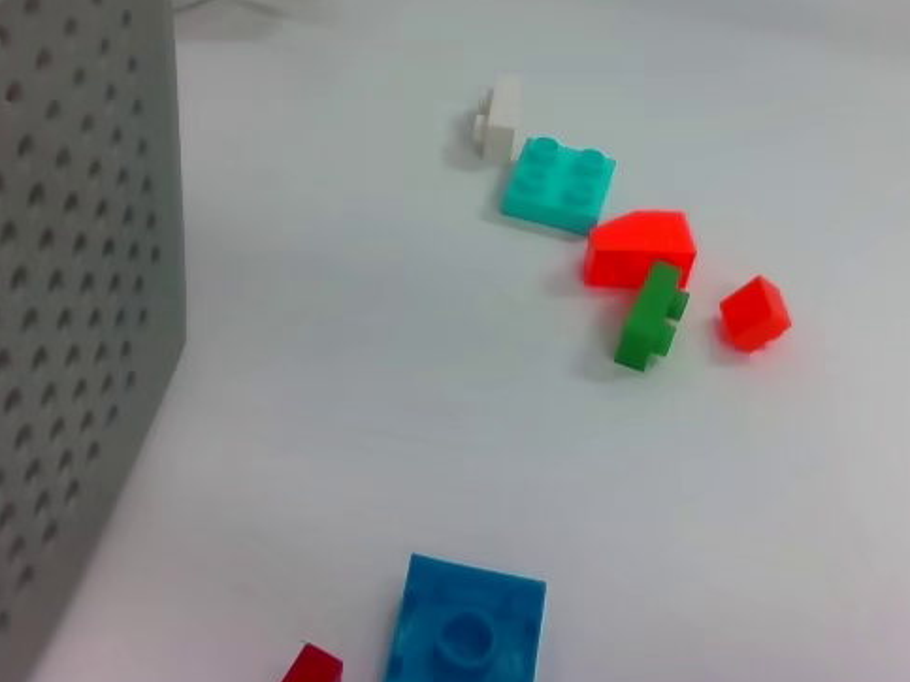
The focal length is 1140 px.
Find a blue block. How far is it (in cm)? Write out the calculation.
Pixel: (464, 639)
Opposite edges: (394, 627), (538, 648)
Apparent size = √((538 - 394)² + (648 - 627)²) = 146 px
Actual size ≈ 3.1 cm
Distance = focal length × actual size / apparent size = 1140 × 3.1 / 146 = 24.2 cm
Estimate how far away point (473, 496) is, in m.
0.289
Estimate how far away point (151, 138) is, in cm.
24.1
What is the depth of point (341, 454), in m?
0.295
